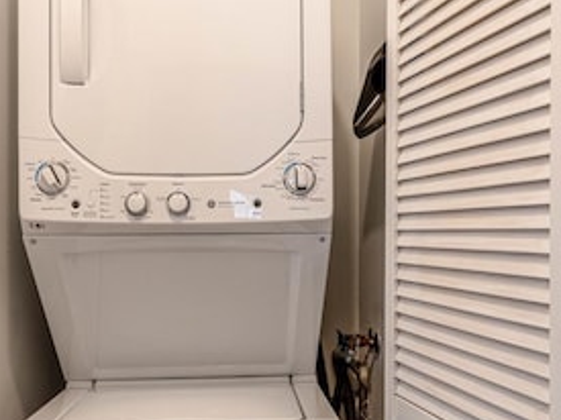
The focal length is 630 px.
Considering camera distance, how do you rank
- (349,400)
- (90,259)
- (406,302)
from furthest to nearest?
1. (349,400)
2. (90,259)
3. (406,302)

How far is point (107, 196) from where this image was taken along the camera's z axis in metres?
1.41

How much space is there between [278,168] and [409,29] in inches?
16.6

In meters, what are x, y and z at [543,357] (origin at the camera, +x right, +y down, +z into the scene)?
(0.34, 0.19, 0.79)

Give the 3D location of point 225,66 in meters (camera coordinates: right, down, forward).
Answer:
(-0.13, -0.33, 1.46)

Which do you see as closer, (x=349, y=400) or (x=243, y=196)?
(x=243, y=196)

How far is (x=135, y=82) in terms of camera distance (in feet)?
4.74

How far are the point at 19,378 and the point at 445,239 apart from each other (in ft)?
3.91

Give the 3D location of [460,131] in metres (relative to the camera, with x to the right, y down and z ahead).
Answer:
(0.29, -0.13, 1.03)

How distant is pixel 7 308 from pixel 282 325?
695mm

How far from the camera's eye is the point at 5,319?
5.10ft

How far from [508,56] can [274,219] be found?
2.28ft

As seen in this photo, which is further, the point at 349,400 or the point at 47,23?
the point at 349,400

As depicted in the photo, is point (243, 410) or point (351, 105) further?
point (351, 105)

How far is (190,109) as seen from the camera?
1.46 meters

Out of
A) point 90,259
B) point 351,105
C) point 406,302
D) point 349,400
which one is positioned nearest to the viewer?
point 406,302

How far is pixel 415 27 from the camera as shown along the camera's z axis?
1226 mm

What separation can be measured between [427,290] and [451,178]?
227 millimetres

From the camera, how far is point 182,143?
145 cm

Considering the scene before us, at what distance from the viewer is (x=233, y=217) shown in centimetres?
144

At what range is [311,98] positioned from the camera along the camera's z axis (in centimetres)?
148

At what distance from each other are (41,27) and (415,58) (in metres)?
0.83

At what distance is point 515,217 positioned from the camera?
87 centimetres
